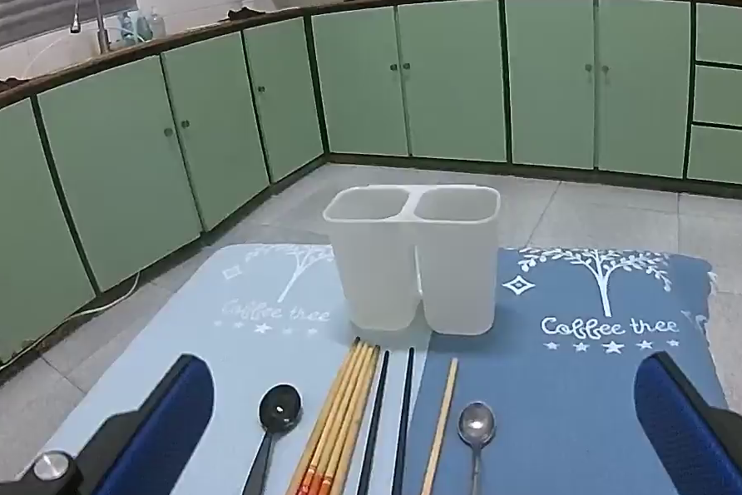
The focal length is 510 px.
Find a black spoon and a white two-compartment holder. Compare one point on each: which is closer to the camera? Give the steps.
Black spoon: pixel (282, 408), depth ≈ 38.2 cm
White two-compartment holder: pixel (403, 242), depth ≈ 43.7 cm
Compare the depths: 38.2 < 43.7
Answer: black spoon
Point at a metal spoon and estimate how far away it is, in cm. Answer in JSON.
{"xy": [476, 427], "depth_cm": 36.2}
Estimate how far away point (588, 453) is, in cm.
32.9
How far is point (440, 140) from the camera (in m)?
2.231
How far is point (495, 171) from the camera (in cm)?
218.2
